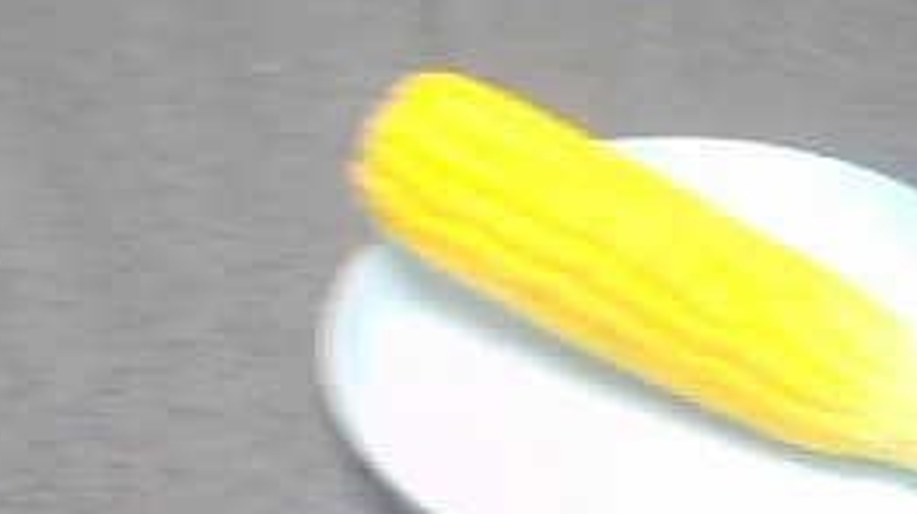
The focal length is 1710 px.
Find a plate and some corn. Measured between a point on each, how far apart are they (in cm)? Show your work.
Plate: pixel (568, 473), depth ≈ 42.6 cm
Corn: pixel (544, 218), depth ≈ 43.1 cm
Difference across the image ≈ 6.4 cm
Depth difference = 43.1 - 42.6 = 0.5 cm
Straight-line distance = √(difference across the image² + depth difference²) = √(6.4² + 0.5²) = 6.4 cm
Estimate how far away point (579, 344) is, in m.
0.47
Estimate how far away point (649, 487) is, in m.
0.42
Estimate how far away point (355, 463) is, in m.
0.44
